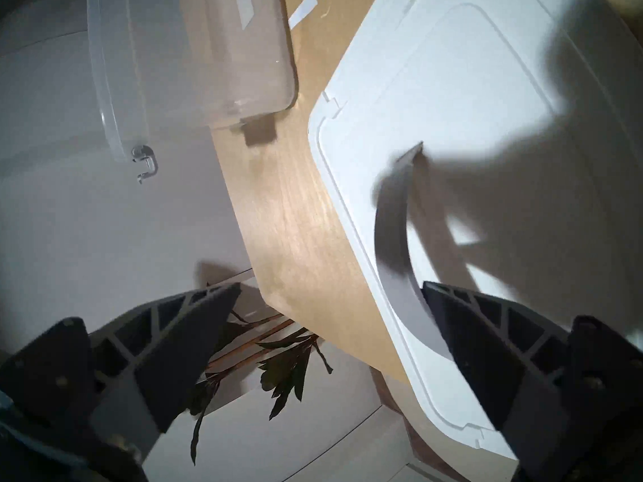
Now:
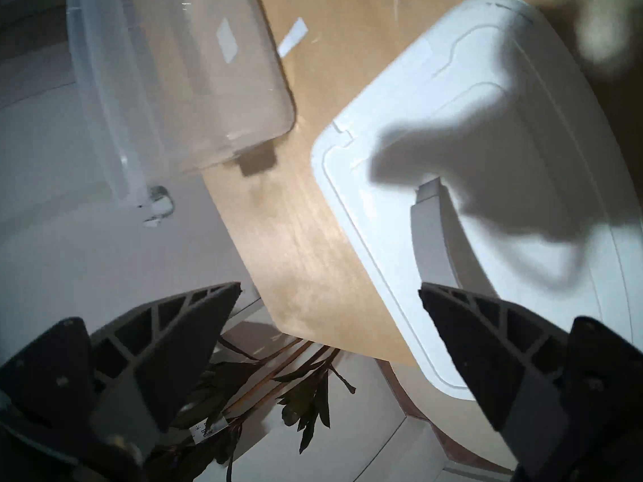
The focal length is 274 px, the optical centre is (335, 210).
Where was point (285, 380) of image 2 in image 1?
[269, 346]
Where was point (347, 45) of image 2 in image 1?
[353, 23]
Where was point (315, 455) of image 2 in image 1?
[283, 425]
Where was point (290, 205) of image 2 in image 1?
[283, 182]
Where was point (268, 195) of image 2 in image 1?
[266, 168]
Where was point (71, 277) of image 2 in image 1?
[81, 214]
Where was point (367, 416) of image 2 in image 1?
[343, 397]
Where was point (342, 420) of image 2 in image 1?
[315, 397]
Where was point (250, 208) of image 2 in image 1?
[249, 178]
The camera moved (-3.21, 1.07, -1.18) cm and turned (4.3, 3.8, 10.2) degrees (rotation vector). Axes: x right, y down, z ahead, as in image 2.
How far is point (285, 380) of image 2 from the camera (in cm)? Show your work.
Match in image 1: (269, 346)
Lens distortion: too large to triangulate
Depth ≈ 99.8 cm
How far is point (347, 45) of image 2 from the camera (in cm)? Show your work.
Match in image 1: (353, 23)
Lens distortion: too large to triangulate
Depth ≈ 20.7 cm
